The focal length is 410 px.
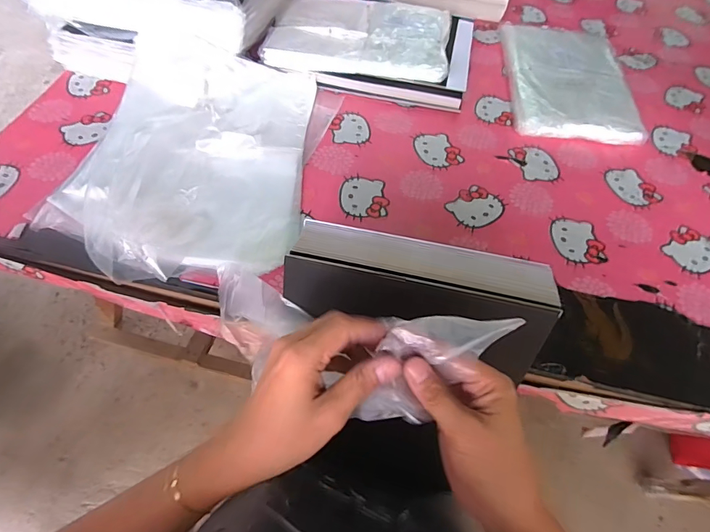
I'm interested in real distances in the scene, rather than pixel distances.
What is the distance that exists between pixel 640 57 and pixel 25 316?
6.624 feet

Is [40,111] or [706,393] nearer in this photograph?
[706,393]

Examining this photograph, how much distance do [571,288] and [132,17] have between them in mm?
813

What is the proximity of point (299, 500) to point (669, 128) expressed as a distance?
0.88 metres

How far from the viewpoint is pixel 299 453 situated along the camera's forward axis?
0.903ft

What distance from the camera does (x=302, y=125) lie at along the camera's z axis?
2.309 feet

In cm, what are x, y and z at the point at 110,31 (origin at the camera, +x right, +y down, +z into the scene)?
(-42.9, -41.3, 70.6)

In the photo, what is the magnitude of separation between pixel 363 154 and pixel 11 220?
1.711ft

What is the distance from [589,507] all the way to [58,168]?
1.57m

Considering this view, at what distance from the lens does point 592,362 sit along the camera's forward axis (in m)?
0.51

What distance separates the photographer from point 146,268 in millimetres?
512

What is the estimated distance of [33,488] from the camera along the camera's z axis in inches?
48.82

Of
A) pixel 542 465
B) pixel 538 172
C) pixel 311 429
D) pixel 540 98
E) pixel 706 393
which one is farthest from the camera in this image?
pixel 542 465

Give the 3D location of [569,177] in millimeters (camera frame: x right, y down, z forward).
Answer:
(356, -148, 680)

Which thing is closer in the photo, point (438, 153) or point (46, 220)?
point (46, 220)

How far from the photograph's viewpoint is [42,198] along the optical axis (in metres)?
0.59

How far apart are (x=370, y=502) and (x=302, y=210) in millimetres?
387

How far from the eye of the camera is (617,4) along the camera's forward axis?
1.03 metres

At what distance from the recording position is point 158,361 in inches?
53.45

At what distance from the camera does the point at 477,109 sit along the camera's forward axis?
2.506ft

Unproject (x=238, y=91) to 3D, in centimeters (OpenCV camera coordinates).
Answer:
(-21.1, -31.7, 73.3)

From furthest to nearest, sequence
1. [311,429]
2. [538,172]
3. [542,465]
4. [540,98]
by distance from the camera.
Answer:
[542,465] > [540,98] > [538,172] > [311,429]
